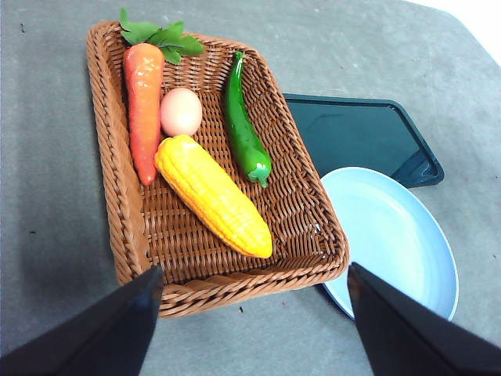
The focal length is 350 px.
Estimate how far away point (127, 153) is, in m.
0.318
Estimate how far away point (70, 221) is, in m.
0.304
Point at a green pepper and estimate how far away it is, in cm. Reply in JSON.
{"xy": [245, 132], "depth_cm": 38.6}
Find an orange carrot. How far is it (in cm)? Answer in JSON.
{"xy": [143, 103], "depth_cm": 33.8}
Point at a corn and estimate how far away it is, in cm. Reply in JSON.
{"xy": [212, 195], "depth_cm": 30.6}
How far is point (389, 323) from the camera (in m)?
0.090
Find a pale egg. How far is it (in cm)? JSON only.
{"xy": [181, 110], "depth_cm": 35.5}
